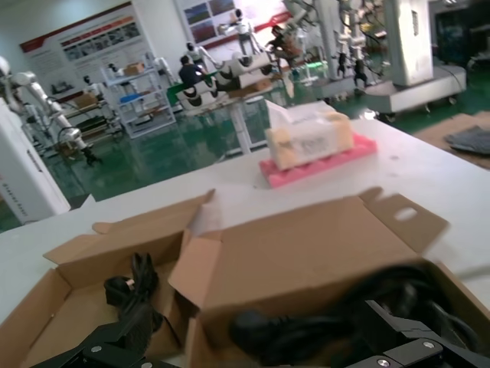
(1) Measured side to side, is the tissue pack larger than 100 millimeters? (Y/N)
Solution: Y
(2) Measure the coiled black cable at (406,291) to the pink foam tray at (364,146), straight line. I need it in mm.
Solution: 383 millimeters
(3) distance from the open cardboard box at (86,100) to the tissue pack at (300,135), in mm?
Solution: 6343 millimeters
